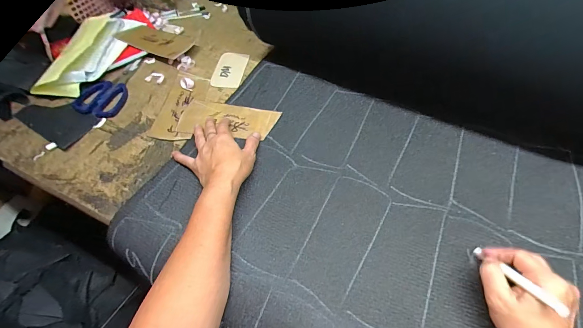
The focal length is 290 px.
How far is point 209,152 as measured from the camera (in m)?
0.398

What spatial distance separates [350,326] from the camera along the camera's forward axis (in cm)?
30.8

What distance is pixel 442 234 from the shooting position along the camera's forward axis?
36.0cm

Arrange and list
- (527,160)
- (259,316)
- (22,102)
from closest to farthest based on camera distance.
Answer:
(259,316) → (527,160) → (22,102)

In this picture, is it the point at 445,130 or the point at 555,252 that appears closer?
the point at 555,252

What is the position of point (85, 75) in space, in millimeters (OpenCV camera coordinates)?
(-367, -157, 512)

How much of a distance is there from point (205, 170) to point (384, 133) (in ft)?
0.912

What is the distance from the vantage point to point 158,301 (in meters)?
0.283

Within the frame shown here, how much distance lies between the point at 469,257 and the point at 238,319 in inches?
11.02

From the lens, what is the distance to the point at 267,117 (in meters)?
0.477

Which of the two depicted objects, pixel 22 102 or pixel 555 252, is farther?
pixel 22 102

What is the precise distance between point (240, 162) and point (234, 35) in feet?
1.203

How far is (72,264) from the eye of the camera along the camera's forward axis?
529 millimetres

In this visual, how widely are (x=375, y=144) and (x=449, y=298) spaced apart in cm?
22.4

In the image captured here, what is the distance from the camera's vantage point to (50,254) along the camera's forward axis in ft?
1.752

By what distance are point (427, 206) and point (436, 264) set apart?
0.244 ft

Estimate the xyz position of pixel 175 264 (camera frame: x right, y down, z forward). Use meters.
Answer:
(-0.122, 0.106, 0.304)

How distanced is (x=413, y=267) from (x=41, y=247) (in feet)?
2.046

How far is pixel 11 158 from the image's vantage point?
0.450 m

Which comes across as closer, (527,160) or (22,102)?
(527,160)

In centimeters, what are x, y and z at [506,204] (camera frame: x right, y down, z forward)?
(28.2, 5.3, 37.7)

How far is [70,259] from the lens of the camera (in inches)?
21.62

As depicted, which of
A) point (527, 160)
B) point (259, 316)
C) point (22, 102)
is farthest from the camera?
point (22, 102)
